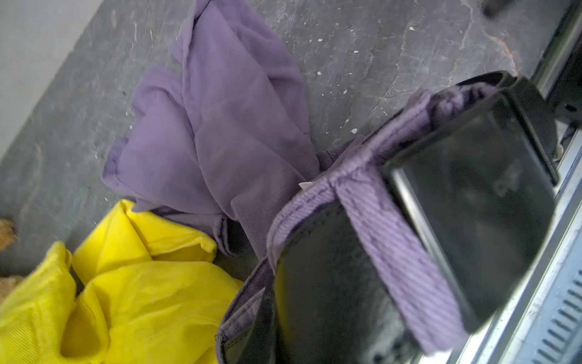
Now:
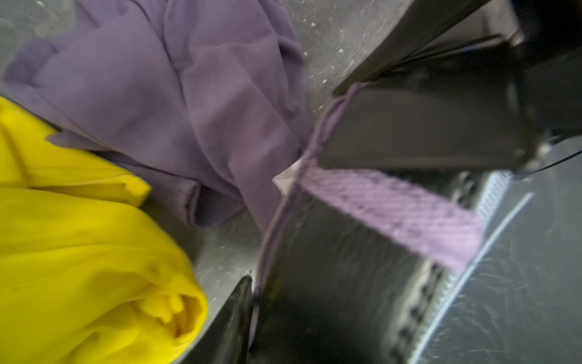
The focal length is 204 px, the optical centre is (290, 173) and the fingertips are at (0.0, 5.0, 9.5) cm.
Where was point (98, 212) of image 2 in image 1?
[187, 273]
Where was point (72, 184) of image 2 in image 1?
[171, 250]
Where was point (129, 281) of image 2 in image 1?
[210, 330]
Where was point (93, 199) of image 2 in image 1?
[183, 262]
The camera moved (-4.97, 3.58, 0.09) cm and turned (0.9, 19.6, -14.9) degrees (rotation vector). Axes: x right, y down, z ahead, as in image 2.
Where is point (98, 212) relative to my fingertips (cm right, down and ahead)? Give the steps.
In image 1: (187, 273)
Lens distortion: small
Without the rotation = (187, 273) rotated by (-0.9, -19.6, 14.9) degrees = (40, 259)
Shift in x = 40 - 98 = -58 px
Pixels from centre = 40 - 290 = -250 px
Depth = (focal length * move right - pixels from centre * move ahead) / shift = (204 * (-4.97) - (-250) * 0.09) / (-58) = (-1013.88 - (-22.5)) / (-58) = -991.38 / (-58) = 17.1 cm
Right of the camera ≈ -16.2 cm
Down from the camera ≈ 3.1 cm
From the fingertips = (right, down, depth) - fingertips = (-16.2, 3.1, 17.1) - (0.0, 5.0, 9.5) = (-16.2, -1.9, 7.6) cm
If I closed now, would that point be between the fingertips? no
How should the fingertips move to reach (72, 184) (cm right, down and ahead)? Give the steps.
In image 1: (171, 250)
Lens distortion: small
Without the rotation = (171, 250) rotated by (-0.9, -19.6, 14.9) degrees = (21, 226)
Shift in x = 21 - 72 = -51 px
Pixels from centre = 21 - 290 = -269 px
Depth = (focal length * move right - pixels from centre * move ahead) / shift = (204 * (-4.97) - (-269) * 0.09) / (-51) = (-1013.88 - (-24.21)) / (-51) = -989.67 / (-51) = 19.4 cm
Right of the camera ≈ -20.9 cm
Down from the camera ≈ 1.0 cm
From the fingertips = (right, down, depth) - fingertips = (-20.9, 1.0, 19.4) - (0.0, 5.0, 9.5) = (-20.9, -4.0, 9.9) cm
If I closed now, would that point be between the fingertips? no
